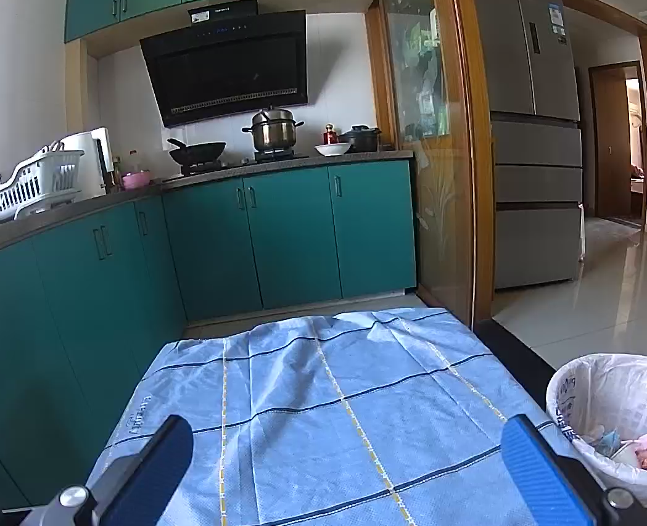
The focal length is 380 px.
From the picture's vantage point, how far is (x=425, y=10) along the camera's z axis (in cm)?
140.6

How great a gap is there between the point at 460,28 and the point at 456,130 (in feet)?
1.424

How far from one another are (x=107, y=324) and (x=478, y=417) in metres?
1.092

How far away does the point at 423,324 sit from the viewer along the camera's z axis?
631 millimetres

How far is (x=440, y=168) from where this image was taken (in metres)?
1.615

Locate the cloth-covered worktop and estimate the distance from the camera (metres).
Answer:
(335, 470), 0.339 metres

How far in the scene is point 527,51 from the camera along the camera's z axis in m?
1.645

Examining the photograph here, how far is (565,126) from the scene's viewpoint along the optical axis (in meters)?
1.776

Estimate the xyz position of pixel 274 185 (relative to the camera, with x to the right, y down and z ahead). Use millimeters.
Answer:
(-248, -390, 1872)

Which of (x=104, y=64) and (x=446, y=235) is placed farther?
(x=104, y=64)

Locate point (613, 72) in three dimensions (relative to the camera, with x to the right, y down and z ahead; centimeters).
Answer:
(360.3, -263.5, 334.5)

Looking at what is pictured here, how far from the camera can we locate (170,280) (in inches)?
70.15

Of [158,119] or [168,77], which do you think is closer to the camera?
[168,77]

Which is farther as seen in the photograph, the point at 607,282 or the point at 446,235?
the point at 607,282

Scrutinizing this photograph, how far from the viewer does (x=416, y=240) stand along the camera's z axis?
207.9cm

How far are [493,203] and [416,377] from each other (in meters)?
1.329

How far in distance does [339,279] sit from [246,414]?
1.603 m

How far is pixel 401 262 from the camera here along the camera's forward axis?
2.062 m
